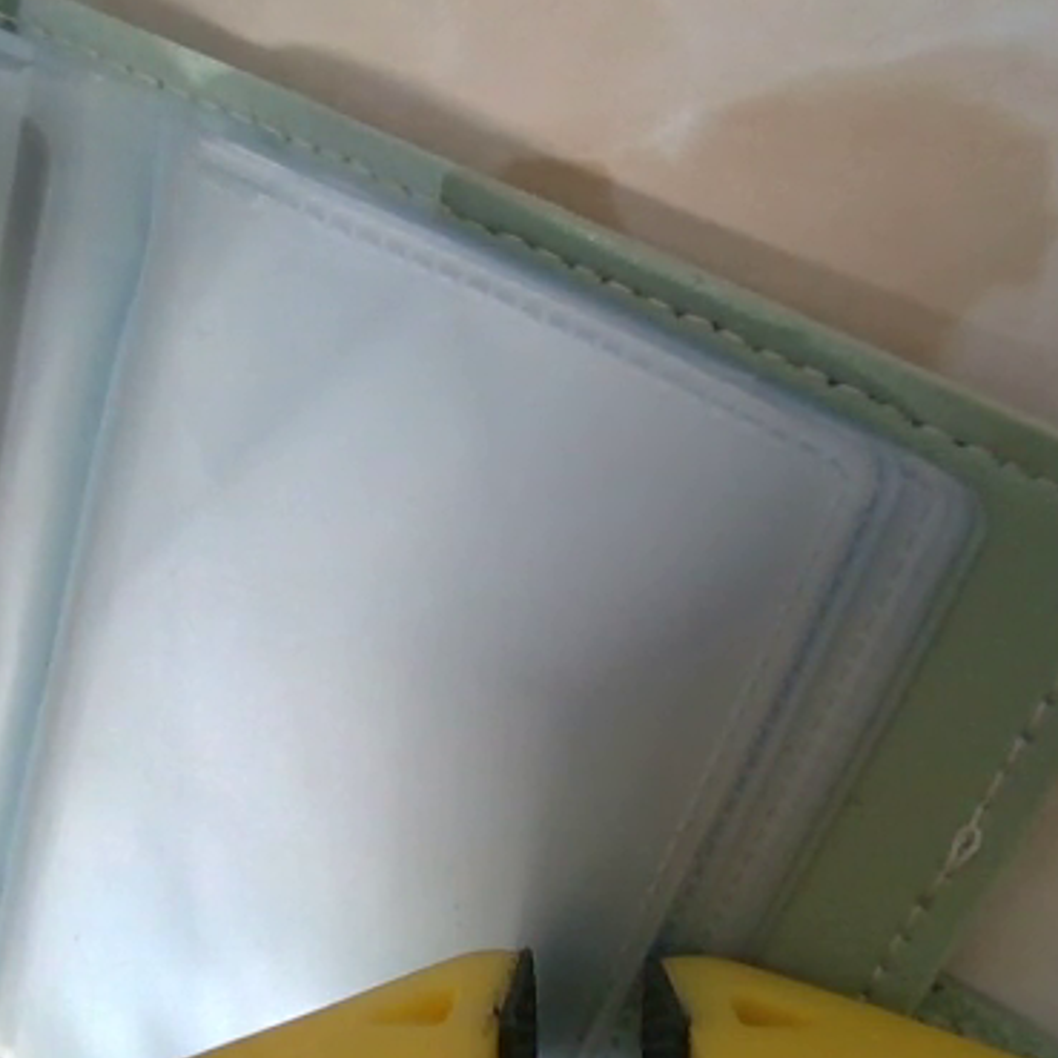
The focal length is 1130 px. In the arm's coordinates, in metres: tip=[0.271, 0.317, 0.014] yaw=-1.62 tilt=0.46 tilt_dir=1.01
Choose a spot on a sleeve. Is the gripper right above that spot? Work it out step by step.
Sleeve: pixel (480, 594)
Spot straight below the gripper: (599, 1004)
Gap right in the image ≈ -0.010 m
Gap up in the image ≈ 0.034 m
Image right, in the arm's axes = (cos(yaw), sin(yaw)) = (cos(-1.62), sin(-1.62)) = (-0.049, -0.999)
Image up, in the arm's axes = (-sin(yaw), cos(yaw)) = (0.999, -0.049)
Move = gap right × image right + gap up × image up = -0.010 × (-0.049, -0.999) + 0.034 × (0.999, -0.049) = (0.034, 0.008) m
New position = tip + move = (0.271, 0.317) + (0.034, 0.008) = (0.305, 0.325) m
Distance to move = √(0.034² + 0.008²) = 0.035 m
Lined up (within 0.02 m)? 0.035 ≥ 0.02, so no
